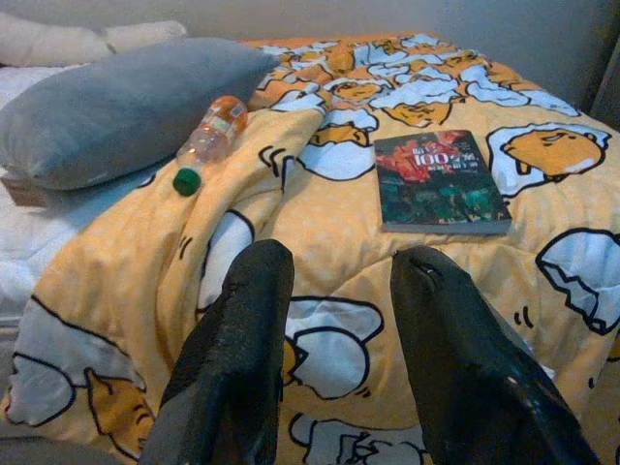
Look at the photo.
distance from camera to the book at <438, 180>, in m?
0.519 metres.
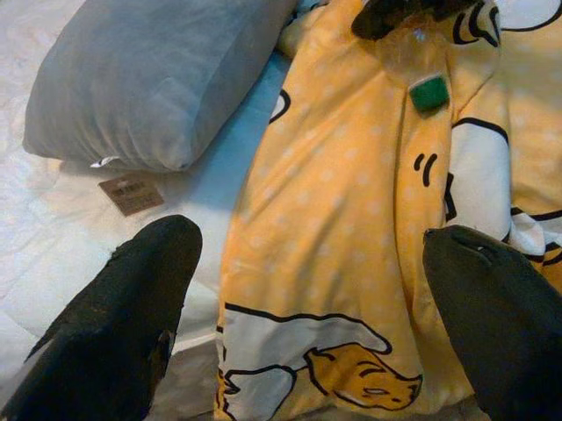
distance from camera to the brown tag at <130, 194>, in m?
0.344 metres.
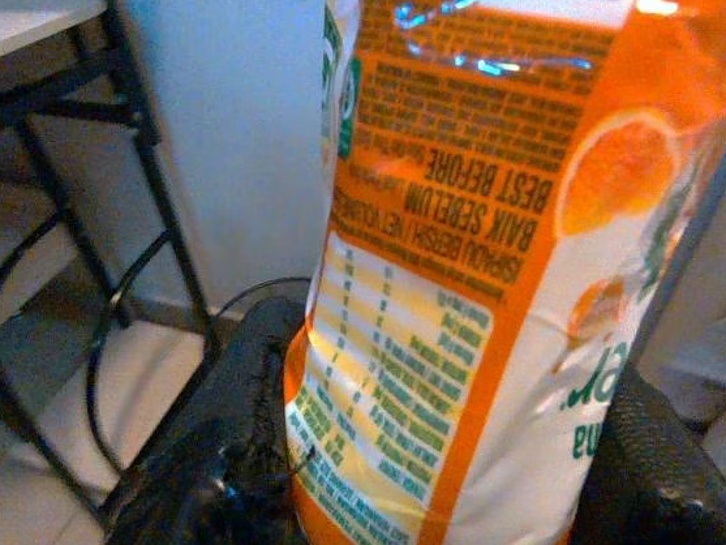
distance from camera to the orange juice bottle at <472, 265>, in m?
0.055 metres.
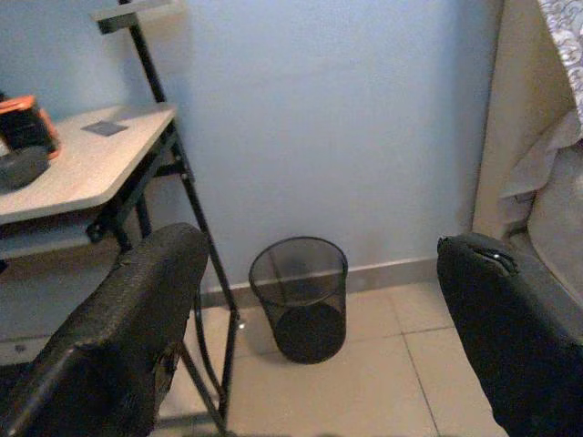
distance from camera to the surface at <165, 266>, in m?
0.076 metres.
